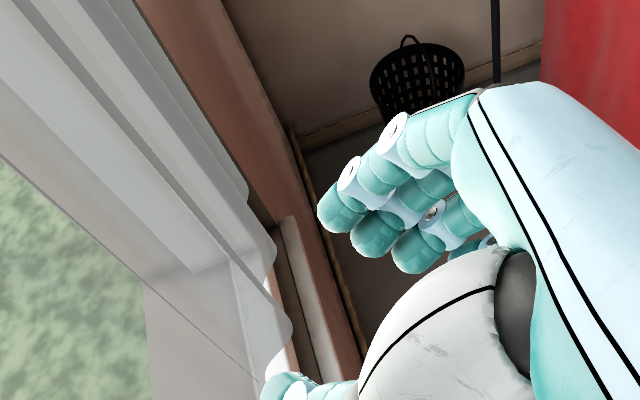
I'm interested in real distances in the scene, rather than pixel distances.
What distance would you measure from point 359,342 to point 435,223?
5.151 ft

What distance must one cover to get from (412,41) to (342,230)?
6.734 feet

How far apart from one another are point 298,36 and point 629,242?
199.8 centimetres

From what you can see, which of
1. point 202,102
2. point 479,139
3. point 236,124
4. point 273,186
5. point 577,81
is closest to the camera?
point 479,139

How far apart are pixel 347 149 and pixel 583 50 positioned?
114.2 centimetres

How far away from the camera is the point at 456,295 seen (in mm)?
99

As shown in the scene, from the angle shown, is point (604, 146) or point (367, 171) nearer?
point (604, 146)

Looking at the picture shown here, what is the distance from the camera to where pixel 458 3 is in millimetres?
2064

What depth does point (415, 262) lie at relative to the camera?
0.21 meters

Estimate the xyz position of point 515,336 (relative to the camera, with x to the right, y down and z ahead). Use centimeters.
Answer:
(3.1, 2.2, 9.3)

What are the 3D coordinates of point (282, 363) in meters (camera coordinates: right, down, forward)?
(-0.057, 0.247, 0.871)

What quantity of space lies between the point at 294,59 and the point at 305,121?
0.31 m

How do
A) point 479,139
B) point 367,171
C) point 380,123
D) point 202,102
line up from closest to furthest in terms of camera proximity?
point 479,139 < point 367,171 < point 202,102 < point 380,123

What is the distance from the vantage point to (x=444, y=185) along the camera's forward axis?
0.20m

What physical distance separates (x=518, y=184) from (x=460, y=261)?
1.8cm

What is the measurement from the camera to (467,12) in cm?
210.6

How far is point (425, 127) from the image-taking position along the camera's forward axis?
6.33 inches

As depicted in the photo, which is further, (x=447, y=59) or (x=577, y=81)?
(x=447, y=59)

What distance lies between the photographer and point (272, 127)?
73.84 inches

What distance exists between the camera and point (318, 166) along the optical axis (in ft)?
7.77

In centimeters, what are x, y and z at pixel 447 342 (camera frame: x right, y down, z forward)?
(2.2, 2.4, 9.8)

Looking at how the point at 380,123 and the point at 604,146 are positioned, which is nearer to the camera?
the point at 604,146

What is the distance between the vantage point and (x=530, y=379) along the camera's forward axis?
0.320 feet
